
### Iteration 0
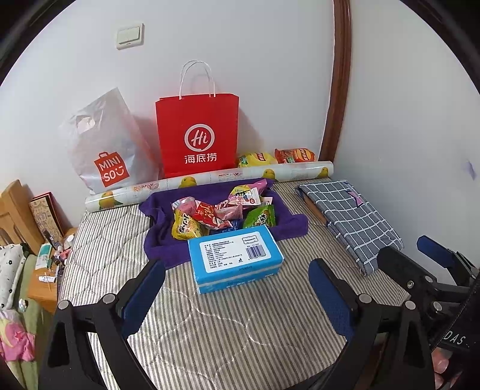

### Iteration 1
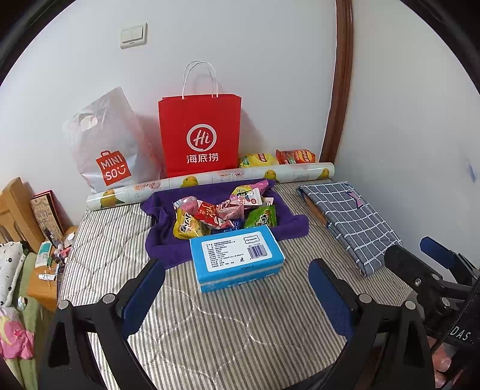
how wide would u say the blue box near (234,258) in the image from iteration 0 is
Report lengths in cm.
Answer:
9.8 cm
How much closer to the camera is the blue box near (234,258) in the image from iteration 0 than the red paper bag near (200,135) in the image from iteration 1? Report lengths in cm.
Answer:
17.8 cm
